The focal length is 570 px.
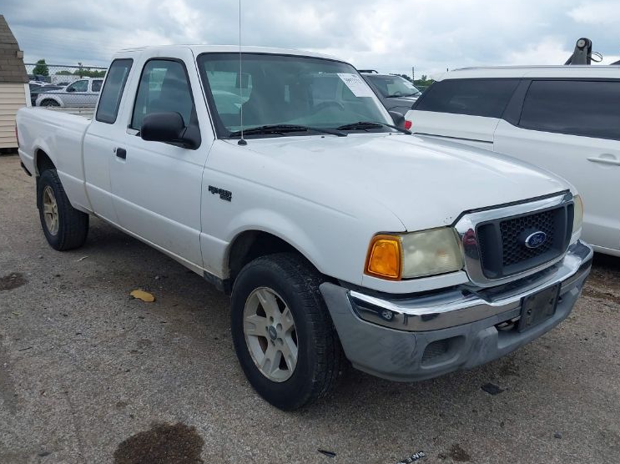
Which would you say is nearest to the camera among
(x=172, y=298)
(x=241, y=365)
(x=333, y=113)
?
(x=241, y=365)

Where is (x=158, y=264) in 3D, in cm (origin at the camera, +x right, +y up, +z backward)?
(-140, -30, -529)

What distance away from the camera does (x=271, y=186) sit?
9.28ft

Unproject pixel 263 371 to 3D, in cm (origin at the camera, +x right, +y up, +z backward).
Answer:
(-25, -74, -304)

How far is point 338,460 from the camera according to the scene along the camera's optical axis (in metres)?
2.63

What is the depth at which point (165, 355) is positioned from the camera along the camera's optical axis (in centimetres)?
358

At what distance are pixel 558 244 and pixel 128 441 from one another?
2.34 metres

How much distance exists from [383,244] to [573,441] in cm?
144

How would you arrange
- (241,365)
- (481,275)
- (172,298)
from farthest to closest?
(172,298), (241,365), (481,275)

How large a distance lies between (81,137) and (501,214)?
3493mm

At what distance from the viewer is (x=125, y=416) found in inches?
115

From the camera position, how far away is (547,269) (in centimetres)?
292

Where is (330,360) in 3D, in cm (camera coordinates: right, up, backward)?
(9, -60, -267)

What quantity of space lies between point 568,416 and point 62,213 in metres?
4.44

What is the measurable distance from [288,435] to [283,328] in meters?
0.51

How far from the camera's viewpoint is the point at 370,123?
3926 mm

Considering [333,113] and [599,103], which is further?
[599,103]

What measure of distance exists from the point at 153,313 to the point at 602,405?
9.76 feet

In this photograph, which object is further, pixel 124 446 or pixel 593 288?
pixel 593 288

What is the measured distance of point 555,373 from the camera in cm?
342

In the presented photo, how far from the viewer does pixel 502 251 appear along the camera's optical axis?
8.48 feet

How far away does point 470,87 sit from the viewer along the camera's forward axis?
19.6 feet
